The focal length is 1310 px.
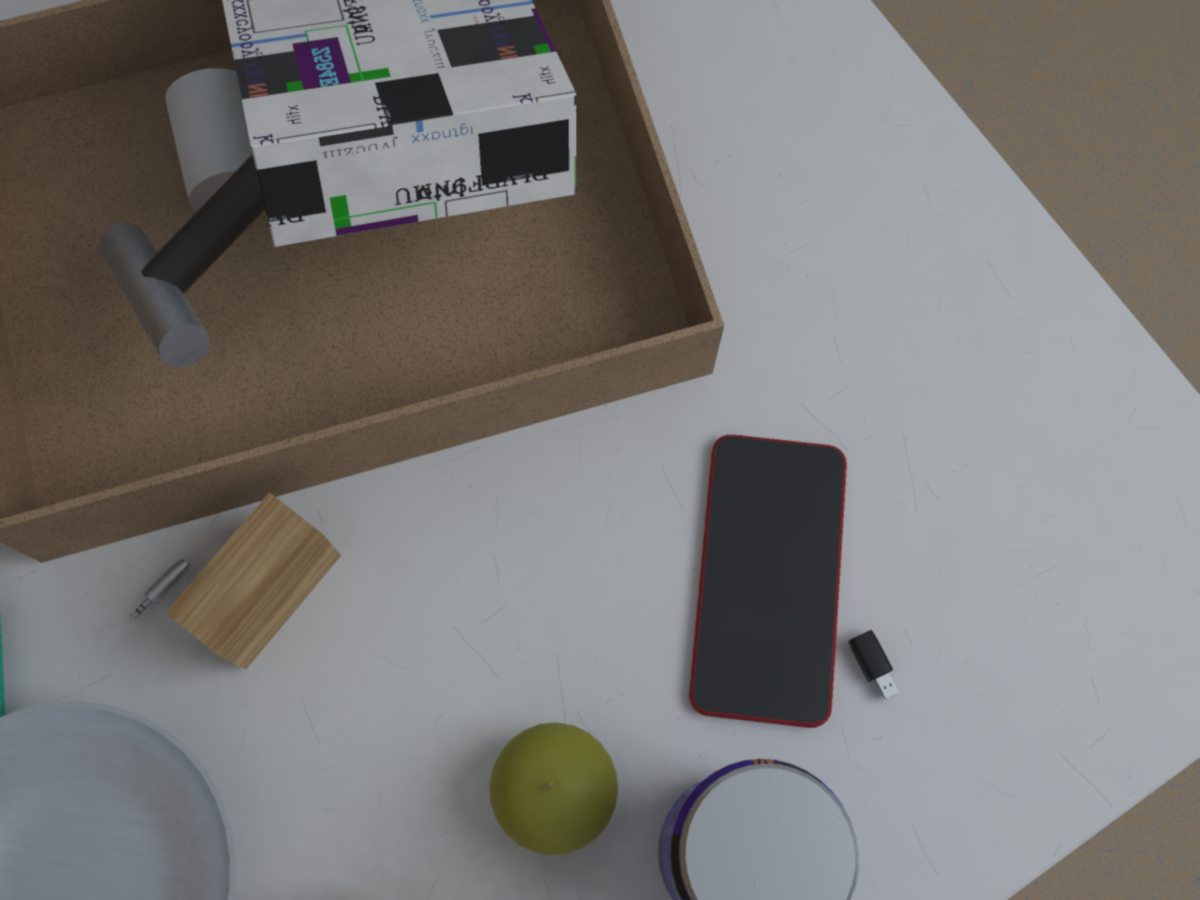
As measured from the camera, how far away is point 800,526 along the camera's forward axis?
0.74 metres

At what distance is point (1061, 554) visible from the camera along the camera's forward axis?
0.75 meters

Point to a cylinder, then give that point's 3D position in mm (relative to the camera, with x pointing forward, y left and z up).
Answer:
[208, 130], at (761, 227, 186)

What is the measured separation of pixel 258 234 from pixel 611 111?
23.2 cm

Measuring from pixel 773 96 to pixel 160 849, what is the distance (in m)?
0.57

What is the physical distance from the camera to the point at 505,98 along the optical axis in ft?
2.05

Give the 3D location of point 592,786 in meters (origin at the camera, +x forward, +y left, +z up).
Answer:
(0.653, 0.004, -0.168)

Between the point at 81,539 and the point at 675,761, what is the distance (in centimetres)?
34.9

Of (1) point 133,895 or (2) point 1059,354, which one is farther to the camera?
(2) point 1059,354

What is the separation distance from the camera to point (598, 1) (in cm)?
77.6

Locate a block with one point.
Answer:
(255, 582)

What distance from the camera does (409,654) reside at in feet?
2.39

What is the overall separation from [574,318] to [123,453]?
27.4 cm

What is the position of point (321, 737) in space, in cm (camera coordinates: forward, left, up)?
(71.5, 15.2, -15.7)

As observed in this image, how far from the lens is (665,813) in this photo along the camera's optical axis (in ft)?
2.31

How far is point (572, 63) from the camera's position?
83.4 cm

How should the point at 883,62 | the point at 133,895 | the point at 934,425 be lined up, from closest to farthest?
the point at 133,895 < the point at 934,425 < the point at 883,62

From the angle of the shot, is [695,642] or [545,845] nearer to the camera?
[545,845]

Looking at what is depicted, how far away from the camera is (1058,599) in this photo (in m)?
0.74
